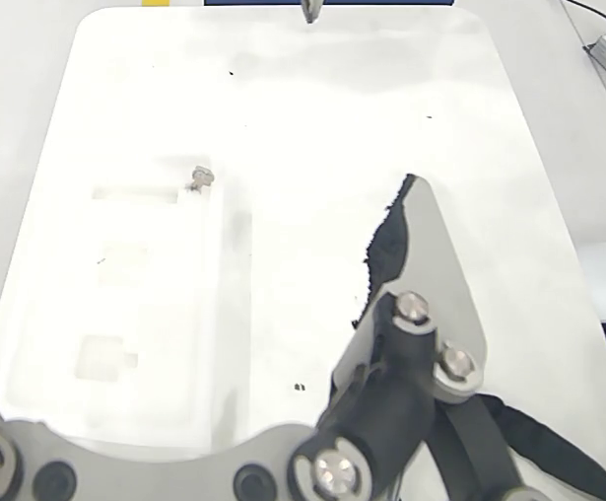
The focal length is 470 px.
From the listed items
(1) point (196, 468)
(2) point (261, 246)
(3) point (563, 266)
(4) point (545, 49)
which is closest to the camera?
(1) point (196, 468)

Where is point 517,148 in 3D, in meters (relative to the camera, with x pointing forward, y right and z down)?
(0.627, 0.249, -0.123)

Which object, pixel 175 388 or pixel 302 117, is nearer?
pixel 175 388

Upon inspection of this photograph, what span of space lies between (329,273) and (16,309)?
1.040 feet

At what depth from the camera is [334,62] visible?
2.128 ft

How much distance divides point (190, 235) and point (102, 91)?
262 millimetres

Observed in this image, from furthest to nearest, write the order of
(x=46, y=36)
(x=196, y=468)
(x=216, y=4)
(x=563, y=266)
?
(x=46, y=36) > (x=216, y=4) > (x=563, y=266) > (x=196, y=468)

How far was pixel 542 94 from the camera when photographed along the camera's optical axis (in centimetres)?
149.8

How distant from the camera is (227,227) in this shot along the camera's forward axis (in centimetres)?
52.9

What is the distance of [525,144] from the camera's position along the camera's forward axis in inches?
24.85

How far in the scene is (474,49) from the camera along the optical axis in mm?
686

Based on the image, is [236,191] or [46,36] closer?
[236,191]

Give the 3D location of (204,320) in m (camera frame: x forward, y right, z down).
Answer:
(0.448, -0.089, 0.065)

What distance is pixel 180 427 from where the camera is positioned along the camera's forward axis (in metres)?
0.409

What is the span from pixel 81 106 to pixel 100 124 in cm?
4.5

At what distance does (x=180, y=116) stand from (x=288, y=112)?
138 mm

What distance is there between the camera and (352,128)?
0.608 m

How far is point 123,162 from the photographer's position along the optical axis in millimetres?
503

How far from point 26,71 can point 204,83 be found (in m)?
1.027

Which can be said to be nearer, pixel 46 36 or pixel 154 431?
pixel 154 431

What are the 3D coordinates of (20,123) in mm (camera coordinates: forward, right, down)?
(1189, -803, -350)

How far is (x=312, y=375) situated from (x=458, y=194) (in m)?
0.264

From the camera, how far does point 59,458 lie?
6.0 centimetres
